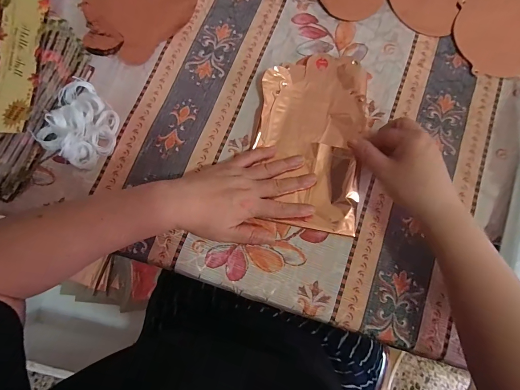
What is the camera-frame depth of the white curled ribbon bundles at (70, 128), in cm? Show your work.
Edges: (91, 83), (49, 152)
Actual size across the view: about 9.7 cm
Apparent size = sqrt((91 - 49)^2 + (152 - 83)^2) = 81 px
Focal length: about 300 px
Distance from the camera = focal length * actual size / apparent size = 300 * 9.7 / 81 = 35.9 cm
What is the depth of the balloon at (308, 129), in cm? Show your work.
Edges: (322, 54), (299, 227)
Actual size across the view: about 21.6 cm
Apparent size = sqrt((322 - 299)^2 + (227 - 54)^2) = 175 px
Distance from the camera = focal length * actual size / apparent size = 300 * 21.6 / 175 = 37.0 cm
